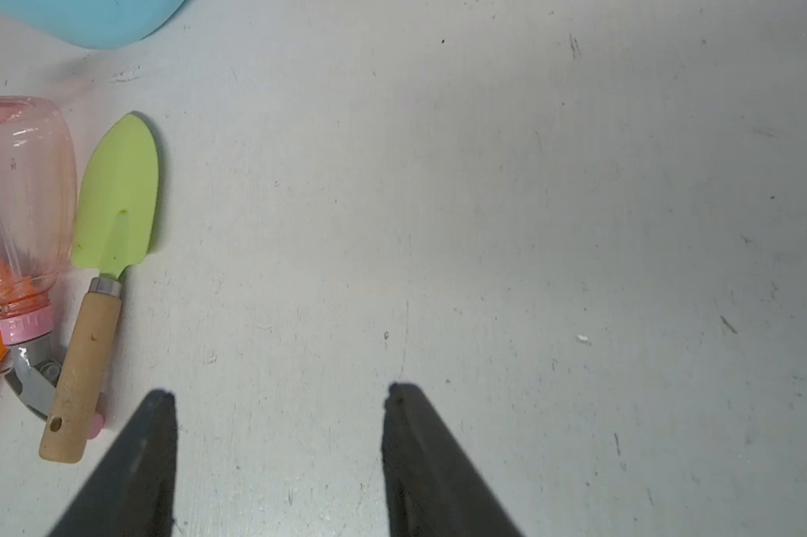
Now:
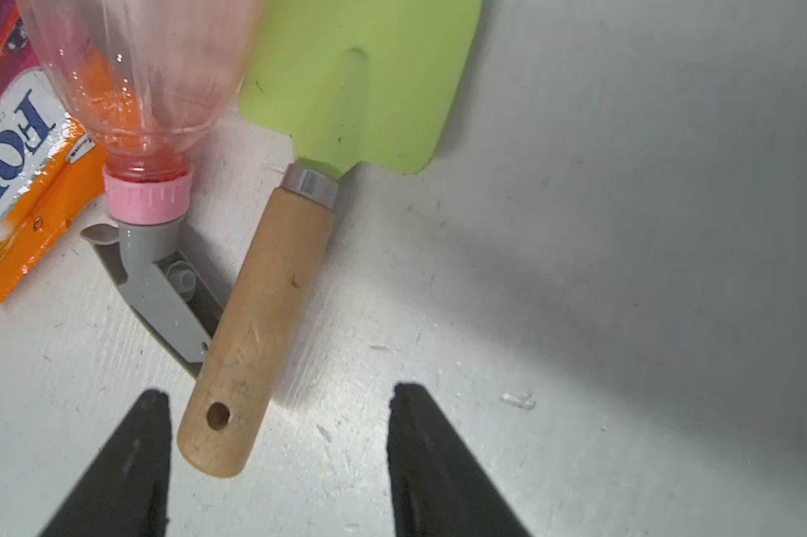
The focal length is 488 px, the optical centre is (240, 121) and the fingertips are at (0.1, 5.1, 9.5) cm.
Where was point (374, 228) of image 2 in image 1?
[141, 300]
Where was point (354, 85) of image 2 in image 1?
[121, 229]
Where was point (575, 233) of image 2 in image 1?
[216, 261]
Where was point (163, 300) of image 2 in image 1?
[41, 389]
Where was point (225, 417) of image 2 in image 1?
[60, 423]
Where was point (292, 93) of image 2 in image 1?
[95, 244]
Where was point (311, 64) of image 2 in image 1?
[102, 225]
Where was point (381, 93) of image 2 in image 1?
[132, 227]
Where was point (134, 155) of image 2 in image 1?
[11, 300]
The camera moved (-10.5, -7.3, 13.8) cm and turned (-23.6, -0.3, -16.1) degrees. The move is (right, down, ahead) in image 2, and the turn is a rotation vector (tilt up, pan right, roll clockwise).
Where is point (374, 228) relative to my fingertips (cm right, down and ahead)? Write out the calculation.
In image 1: (141, 300)
Lens distortion: small
Without the rotation = (141, 300) rotated by (23.6, 0.3, 16.1) degrees = (132, 62)
Disparity in x = 132 - 374 = -242 px
Pixels from centre = 132 - 240 = -108 px
Depth = (focal length * move right - pixels from centre * move ahead) / disparity = (488 * (-10.5) - (-108) * 13.8) / (-242) = (-5124 - (-1490.4)) / (-242) = -3633.6 / (-242) = 15.0 cm
Right of the camera: about 4.1 cm
Down from the camera: about 3.0 cm
From the fingertips = (right, down, depth) - fingertips = (4.1, 3.0, 15.0) - (0.1, 5.1, 9.5) = (4.0, -2.1, 5.5) cm
Between the fingers? no
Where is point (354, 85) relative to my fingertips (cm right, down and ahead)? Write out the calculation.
In image 1: (121, 229)
Lens distortion: small
Without the rotation = (121, 229) rotated by (23.6, 0.3, 16.1) degrees = (126, -10)
Disparity in x = 126 - 354 = -228 px
Pixels from centre = 126 - 240 = -114 px
Depth = (focal length * move right - pixels from centre * move ahead) / disparity = (488 * (-10.5) - (-114) * 13.8) / (-228) = (-5124 - (-1573.2)) / (-228) = -3550.8 / (-228) = 15.6 cm
Right of the camera = (x - centre x) * depth / focal length = (354 - 240) * 15.6 / 488 = 3.6 cm
Down from the camera = (y - centre y) * depth / focal length = (85 - 121) * 15.6 / 488 = -1.2 cm
From the fingertips = (right, down, depth) - fingertips = (3.6, -1.2, 15.6) - (0.1, 5.1, 9.5) = (3.5, -6.3, 6.1) cm
Between the fingers? no
